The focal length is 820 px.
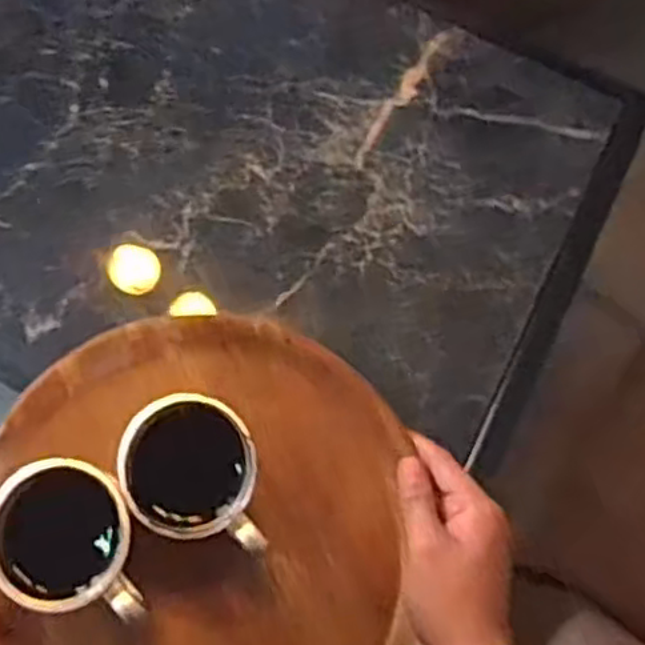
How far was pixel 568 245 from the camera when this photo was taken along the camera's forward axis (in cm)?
94.5

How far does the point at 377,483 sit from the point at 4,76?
2.221 ft

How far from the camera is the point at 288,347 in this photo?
1.803 feet

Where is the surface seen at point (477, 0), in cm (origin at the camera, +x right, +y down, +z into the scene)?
(21.8, -46.8, 117.5)

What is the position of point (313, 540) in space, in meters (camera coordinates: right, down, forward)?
(-0.010, 0.136, 0.550)

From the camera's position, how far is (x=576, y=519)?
1.090 meters

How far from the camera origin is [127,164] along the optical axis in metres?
0.892

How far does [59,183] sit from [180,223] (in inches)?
5.67

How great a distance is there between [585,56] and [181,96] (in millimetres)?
758

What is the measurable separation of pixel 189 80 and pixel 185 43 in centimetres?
5.3

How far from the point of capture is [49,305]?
858 millimetres

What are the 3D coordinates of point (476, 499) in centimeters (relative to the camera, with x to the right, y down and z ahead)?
(8.8, 10.3, 52.8)

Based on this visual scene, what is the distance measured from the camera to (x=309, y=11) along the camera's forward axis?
3.176ft

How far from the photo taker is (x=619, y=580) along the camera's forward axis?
41.82 inches

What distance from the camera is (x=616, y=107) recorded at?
0.981 metres

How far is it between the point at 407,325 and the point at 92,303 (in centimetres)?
33.8

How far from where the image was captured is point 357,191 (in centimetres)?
93.1
